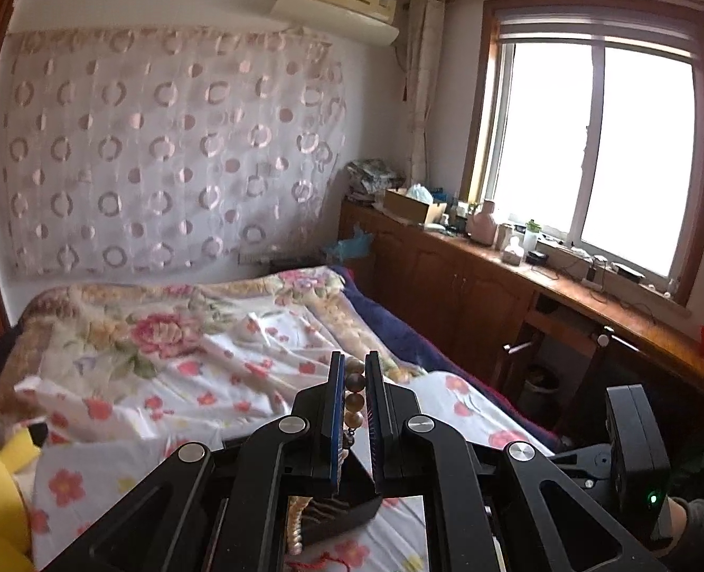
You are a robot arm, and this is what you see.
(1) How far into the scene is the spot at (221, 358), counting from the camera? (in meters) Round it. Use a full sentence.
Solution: The spot at (221, 358) sits 0.9 m from the camera.
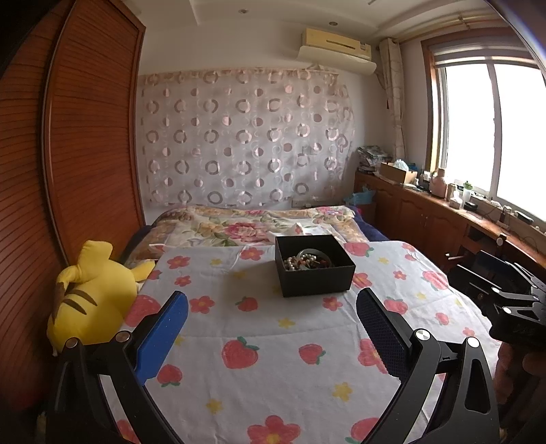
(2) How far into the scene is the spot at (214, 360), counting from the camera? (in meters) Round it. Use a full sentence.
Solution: The spot at (214, 360) sits 0.2 m from the camera.
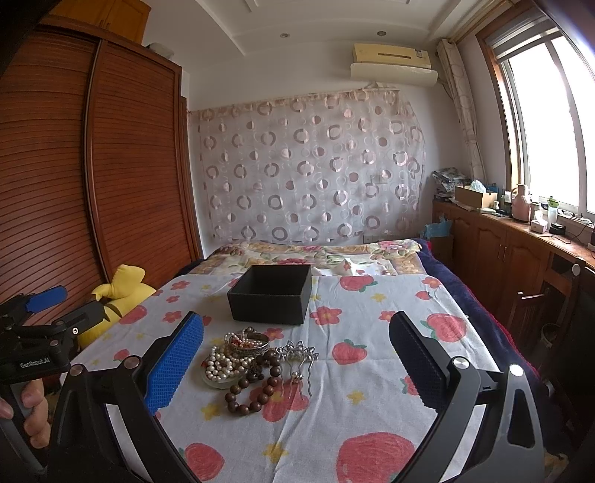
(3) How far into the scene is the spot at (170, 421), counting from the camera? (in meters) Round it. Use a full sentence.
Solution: The spot at (170, 421) sits 0.2 m from the camera.
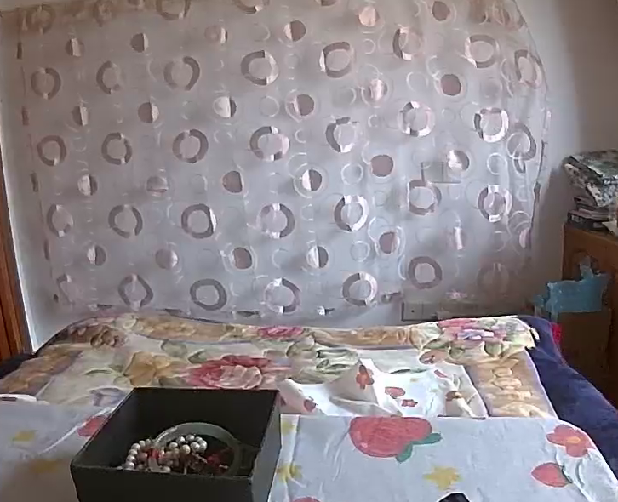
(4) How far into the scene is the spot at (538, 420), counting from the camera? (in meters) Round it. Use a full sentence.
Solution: The spot at (538, 420) sits 0.5 m from the camera.
